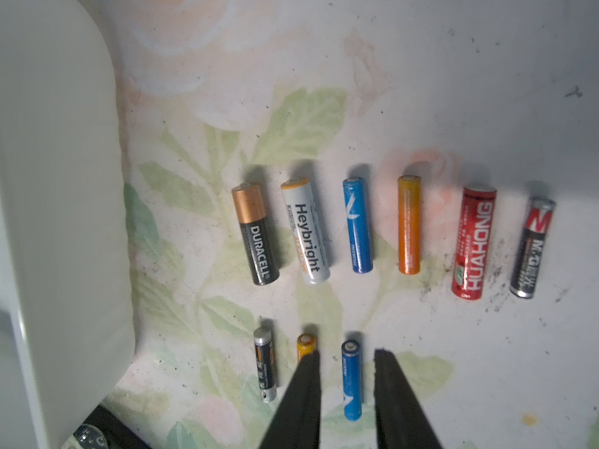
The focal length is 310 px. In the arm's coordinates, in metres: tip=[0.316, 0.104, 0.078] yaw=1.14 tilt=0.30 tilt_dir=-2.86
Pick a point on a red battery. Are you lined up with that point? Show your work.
Red battery: at (478, 195)
Spot straight below the gripper: (363, 266)
Gap right in the picture ≈ 0.048 m
Gap up in the picture ≈ 0.037 m
Picture right, in the arm's axes = (cos(yaw), sin(yaw)) = (cos(1.14), sin(1.14)) = (0.418, 0.909)
Picture up, in the arm's axes = (-sin(yaw), cos(yaw)) = (-0.909, 0.418)
Move = gap right × picture right + gap up × picture up = 0.048 × (0.418, 0.909) + 0.037 × (-0.909, 0.418) = (-0.014, 0.059) m
Target = tip + move = (0.316, 0.104) + (-0.014, 0.059) = (0.302, 0.163) m
Distance to move = √((-0.014)² + 0.059²) = 0.061 m
Lined up (within 0.02 m)? 0.061 ≥ 0.02, so no
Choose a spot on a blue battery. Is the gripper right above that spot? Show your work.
Blue battery: at (355, 195)
Spot straight below the gripper: (363, 266)
Gap right in the picture ≈ -0.005 m
Gap up in the picture ≈ 0.034 m
Picture right, in the arm's axes = (cos(yaw), sin(yaw)) = (cos(1.14), sin(1.14)) = (0.418, 0.909)
Picture up, in the arm's axes = (-sin(yaw), cos(yaw)) = (-0.909, 0.418)
Move = gap right × picture right + gap up × picture up = -0.005 × (0.418, 0.909) + 0.034 × (-0.909, 0.418) = (-0.033, 0.010) m
Target = tip + move = (0.316, 0.104) + (-0.033, 0.010) = (0.283, 0.114) m
Distance to move = √((-0.033)² + 0.010²) = 0.034 m
Lined up (within 0.02 m)? 0.034 ≥ 0.02, so no
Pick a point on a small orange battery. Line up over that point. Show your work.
Small orange battery: at (410, 182)
Spot straight below the gripper: (363, 266)
Gap right in the picture ≈ 0.020 m
Gap up in the picture ≈ 0.041 m
Picture right, in the arm's axes = (cos(yaw), sin(yaw)) = (cos(1.14), sin(1.14)) = (0.418, 0.909)
Picture up, in the arm's axes = (-sin(yaw), cos(yaw)) = (-0.909, 0.418)
Move = gap right × picture right + gap up × picture up = 0.020 × (0.418, 0.909) + 0.041 × (-0.909, 0.418) = (-0.029, 0.035) m
Target = tip + move = (0.316, 0.104) + (-0.029, 0.035) = (0.287, 0.139) m
Distance to move = √((-0.029)² + 0.035²) = 0.045 m
Already lined up (within 0.02 m)? 0.045 ≥ 0.02, so no
